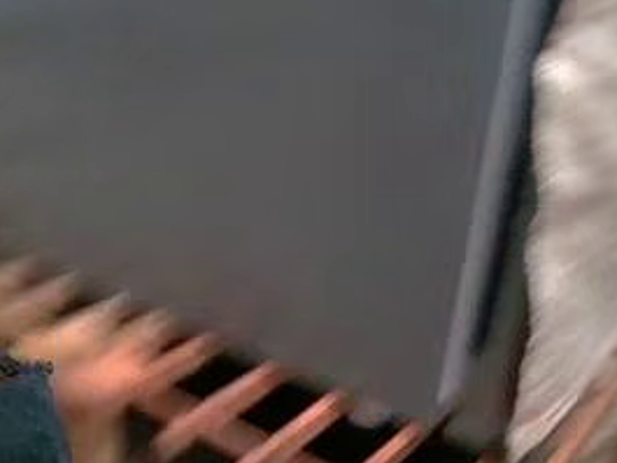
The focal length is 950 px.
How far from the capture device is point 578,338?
1.414ft

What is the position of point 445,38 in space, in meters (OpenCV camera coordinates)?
(0.057, -0.079, 0.405)

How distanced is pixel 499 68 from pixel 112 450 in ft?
0.92

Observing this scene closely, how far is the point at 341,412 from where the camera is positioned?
1.632ft

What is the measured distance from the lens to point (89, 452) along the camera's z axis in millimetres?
504

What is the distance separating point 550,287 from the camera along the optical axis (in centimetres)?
40.0

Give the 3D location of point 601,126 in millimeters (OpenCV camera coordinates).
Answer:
(117, -41, 385)

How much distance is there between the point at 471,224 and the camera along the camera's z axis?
0.42 m

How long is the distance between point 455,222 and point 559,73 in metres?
0.08

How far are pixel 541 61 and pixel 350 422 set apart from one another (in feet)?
0.71

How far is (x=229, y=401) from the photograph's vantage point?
0.48 m

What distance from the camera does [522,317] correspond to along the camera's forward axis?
1.386ft

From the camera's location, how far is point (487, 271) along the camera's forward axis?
429 mm

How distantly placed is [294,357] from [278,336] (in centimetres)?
1.4

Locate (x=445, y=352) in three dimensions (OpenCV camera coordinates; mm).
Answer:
(66, 59, 453)

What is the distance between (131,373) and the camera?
48.4 cm
